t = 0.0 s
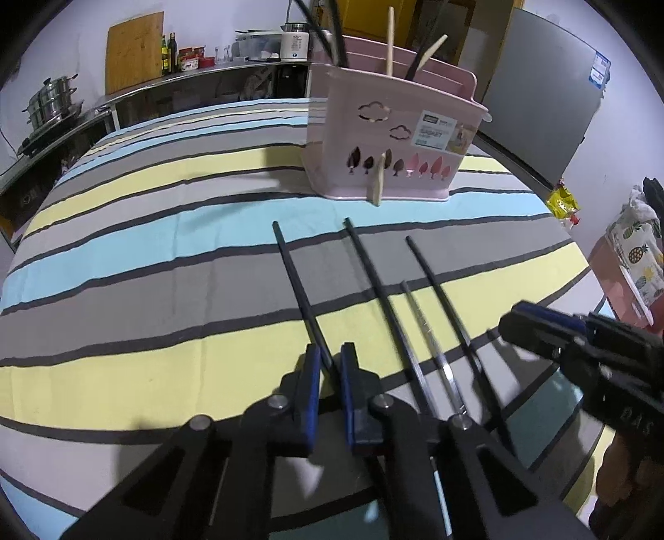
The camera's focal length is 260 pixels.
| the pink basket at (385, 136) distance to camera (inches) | 6.7 |
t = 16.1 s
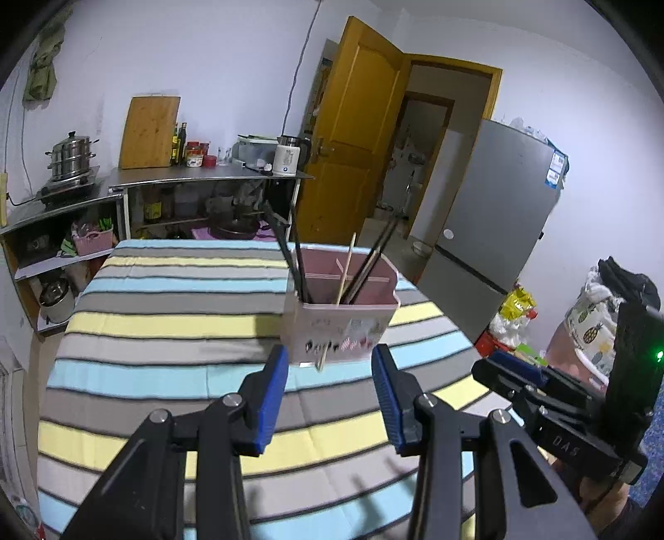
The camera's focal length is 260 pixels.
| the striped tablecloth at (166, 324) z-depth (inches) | 13.2 |
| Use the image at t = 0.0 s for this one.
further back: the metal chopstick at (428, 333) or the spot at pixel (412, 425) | metal chopstick at (428, 333) |
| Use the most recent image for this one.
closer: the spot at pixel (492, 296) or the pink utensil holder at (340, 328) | pink utensil holder at (340, 328) |
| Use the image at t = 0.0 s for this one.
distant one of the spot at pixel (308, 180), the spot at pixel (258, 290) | spot at pixel (308, 180) |
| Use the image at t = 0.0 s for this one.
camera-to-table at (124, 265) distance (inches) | 5.3 |
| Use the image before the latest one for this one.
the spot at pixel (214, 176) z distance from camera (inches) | 7.9 |
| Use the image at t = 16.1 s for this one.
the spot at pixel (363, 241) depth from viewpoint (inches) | 110.2 |
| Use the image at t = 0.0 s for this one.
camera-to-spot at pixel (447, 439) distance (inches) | 2.5 |
